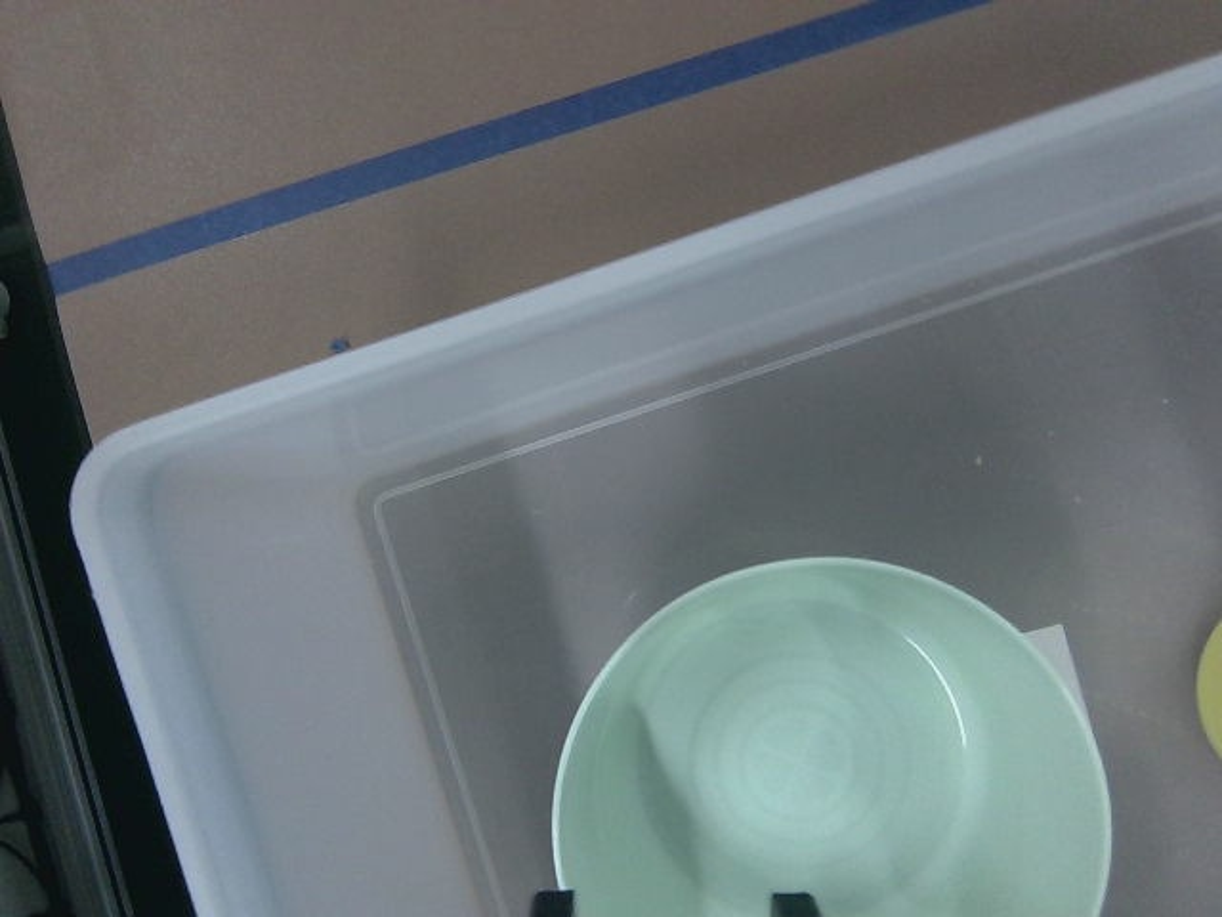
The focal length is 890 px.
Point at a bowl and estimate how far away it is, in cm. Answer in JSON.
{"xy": [829, 726], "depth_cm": 23.7}
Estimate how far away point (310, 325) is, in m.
0.252
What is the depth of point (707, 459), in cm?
24.2
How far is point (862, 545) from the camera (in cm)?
23.9
